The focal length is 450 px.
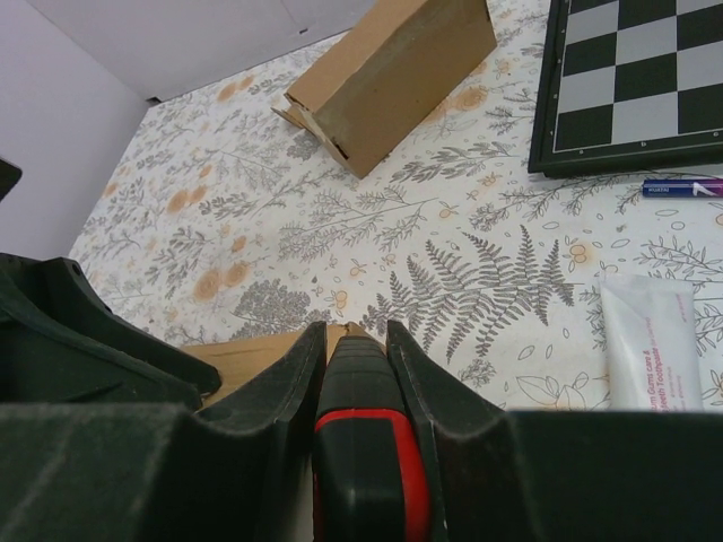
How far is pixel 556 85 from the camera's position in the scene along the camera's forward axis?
330mm

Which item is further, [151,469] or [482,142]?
[482,142]

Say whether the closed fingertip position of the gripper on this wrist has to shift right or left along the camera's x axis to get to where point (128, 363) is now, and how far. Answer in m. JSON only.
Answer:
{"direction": "left", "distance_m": 0.103}

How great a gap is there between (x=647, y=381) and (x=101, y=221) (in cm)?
74.0

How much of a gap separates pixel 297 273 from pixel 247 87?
0.38 meters

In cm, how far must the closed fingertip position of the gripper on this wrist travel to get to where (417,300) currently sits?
18.6

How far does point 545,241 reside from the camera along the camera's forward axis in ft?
0.99

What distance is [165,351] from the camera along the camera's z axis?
10.16 inches

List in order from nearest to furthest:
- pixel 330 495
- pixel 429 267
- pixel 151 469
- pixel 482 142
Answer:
1. pixel 151 469
2. pixel 330 495
3. pixel 429 267
4. pixel 482 142

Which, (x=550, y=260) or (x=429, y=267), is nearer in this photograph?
(x=550, y=260)

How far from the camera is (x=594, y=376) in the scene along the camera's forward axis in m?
0.25

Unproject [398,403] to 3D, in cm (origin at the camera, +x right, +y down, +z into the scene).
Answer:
(0.7, 2.5, 8.5)

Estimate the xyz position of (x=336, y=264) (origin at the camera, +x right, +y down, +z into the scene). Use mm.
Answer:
(-23, -10, 390)

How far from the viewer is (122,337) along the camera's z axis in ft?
0.84

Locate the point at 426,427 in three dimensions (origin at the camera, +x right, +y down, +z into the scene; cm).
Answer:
(1.0, 2.3, 6.8)

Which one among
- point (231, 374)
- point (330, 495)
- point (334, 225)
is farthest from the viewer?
point (334, 225)

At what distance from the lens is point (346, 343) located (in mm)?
127

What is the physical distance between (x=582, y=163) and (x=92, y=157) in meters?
0.79

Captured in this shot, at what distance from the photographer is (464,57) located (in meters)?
0.40

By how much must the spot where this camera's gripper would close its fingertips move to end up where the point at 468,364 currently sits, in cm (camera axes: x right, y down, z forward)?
(7.1, 3.8, 14.0)

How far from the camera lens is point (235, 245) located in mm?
479

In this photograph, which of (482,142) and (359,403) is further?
(482,142)

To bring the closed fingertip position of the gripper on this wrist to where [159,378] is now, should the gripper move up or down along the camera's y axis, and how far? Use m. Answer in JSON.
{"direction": "down", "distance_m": 0.027}

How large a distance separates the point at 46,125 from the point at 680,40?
839 millimetres

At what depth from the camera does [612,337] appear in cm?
23.5

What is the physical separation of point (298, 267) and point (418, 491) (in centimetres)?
35.7
